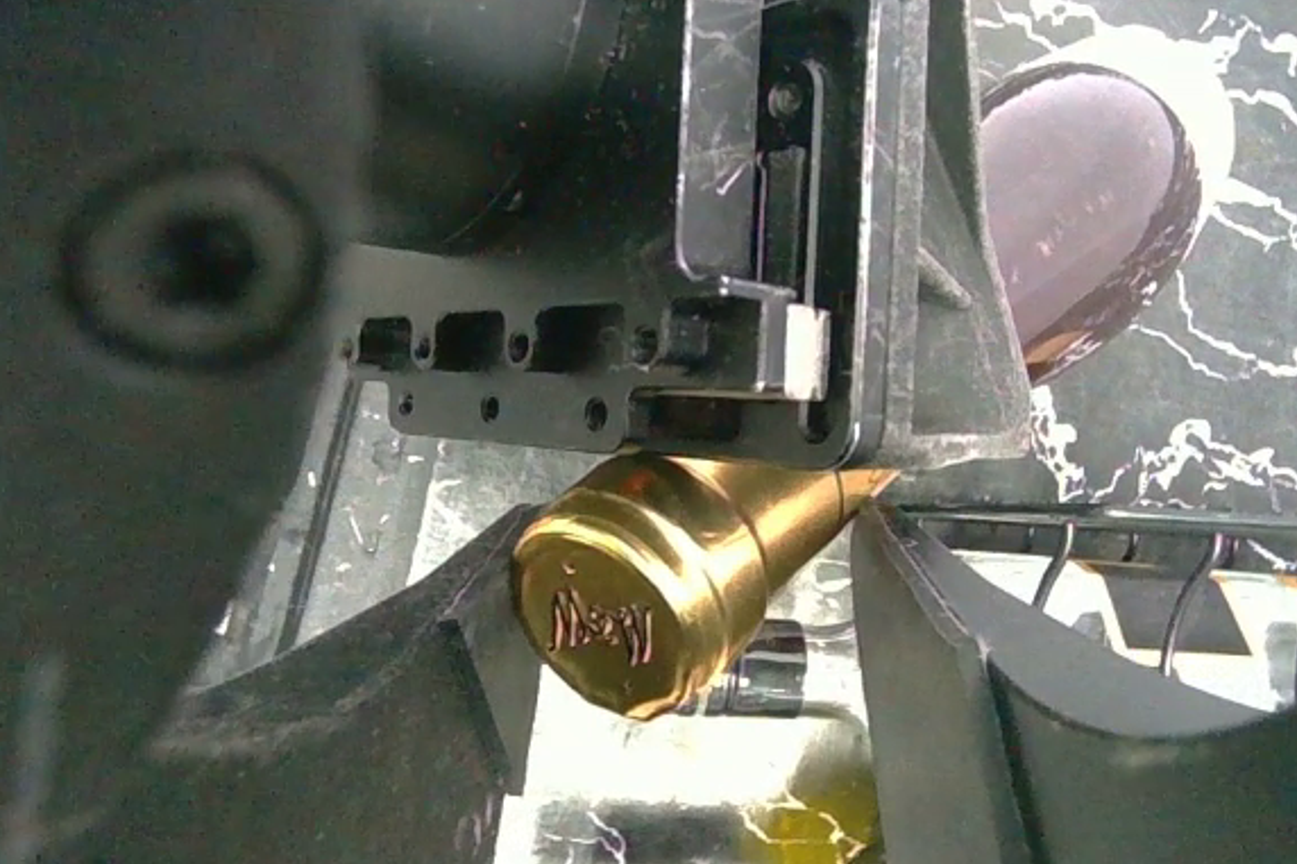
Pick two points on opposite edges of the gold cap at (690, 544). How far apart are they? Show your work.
Real size: about 2.6 cm
Edge pixels: (601, 467), (765, 610)
Size in the image = sqrt((765 - 601)^2 + (610 - 467)^2) = 218 px
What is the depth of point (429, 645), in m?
0.089
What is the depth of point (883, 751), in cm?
11.9
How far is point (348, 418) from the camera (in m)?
0.349
